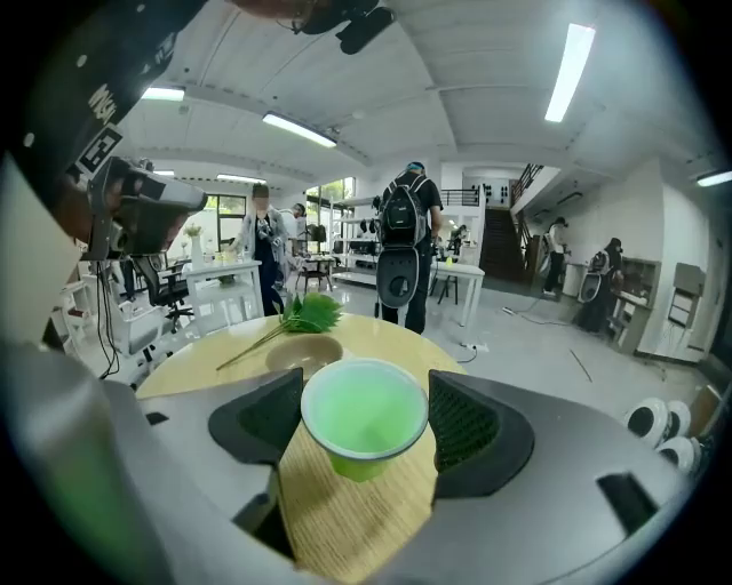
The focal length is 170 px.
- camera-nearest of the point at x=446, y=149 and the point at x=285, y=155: point at x=446, y=149
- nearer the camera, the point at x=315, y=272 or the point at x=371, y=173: point at x=315, y=272
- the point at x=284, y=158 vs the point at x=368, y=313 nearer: point at x=368, y=313
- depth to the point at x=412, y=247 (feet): 3.7
